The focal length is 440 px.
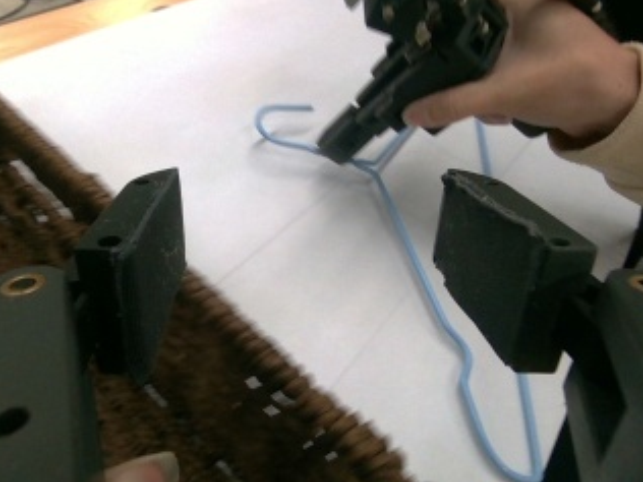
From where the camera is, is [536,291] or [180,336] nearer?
[536,291]

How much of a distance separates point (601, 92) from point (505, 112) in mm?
46

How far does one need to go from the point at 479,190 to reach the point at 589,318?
35mm

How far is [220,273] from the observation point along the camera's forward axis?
27.4 cm

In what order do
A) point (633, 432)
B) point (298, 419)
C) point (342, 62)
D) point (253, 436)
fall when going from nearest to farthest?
point (633, 432) → point (298, 419) → point (253, 436) → point (342, 62)

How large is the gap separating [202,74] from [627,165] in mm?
338

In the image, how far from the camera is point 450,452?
0.23 m

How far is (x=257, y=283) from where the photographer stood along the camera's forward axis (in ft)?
0.90

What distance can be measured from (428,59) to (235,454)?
221mm

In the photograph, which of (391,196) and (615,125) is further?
(391,196)

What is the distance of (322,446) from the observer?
0.12m

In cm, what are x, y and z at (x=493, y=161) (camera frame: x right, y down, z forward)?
(15.1, -7.0, 40.4)

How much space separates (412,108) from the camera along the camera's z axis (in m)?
0.27

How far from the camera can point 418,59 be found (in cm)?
25.7

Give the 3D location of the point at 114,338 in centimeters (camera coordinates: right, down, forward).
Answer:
(-3.8, 1.8, 7.8)

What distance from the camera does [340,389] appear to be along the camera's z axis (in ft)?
0.80

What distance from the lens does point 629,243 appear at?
0.37 m

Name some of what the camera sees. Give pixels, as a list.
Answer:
- hanger [405, 241]
